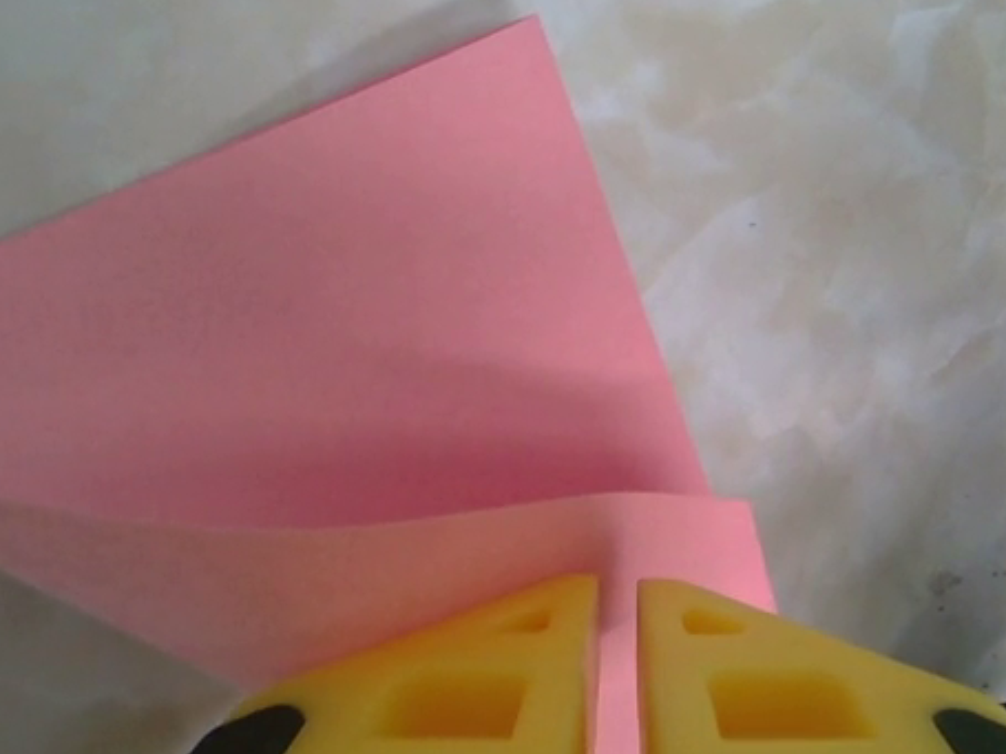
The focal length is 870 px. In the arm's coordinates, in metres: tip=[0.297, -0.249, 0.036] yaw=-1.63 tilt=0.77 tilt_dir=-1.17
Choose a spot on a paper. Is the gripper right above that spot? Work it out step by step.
Paper: at (326, 388)
Where the gripper would land: (602, 608)
Error right in the picture ≈ -0.024 m
Error up in the picture ≈ 0.026 m
Picture right, in the arm's axes = (cos(yaw), sin(yaw)) = (cos(-1.63), sin(-1.63)) = (-0.059, -0.998)
Picture up, in the arm's axes = (-sin(yaw), cos(yaw)) = (0.998, -0.059)
Move = error right · picture right + error up · picture up = -0.024 · (-0.059, -0.998) + 0.026 · (0.998, -0.059) = (0.027, 0.022) m
Target = tip + move = (0.297, -0.249) + (0.027, 0.022) = (0.324, -0.227) m
Length of the move = √(0.027² + 0.022²) = 0.035 m
Lined up (within 0.02 m)? 0.035 ≥ 0.02, so no
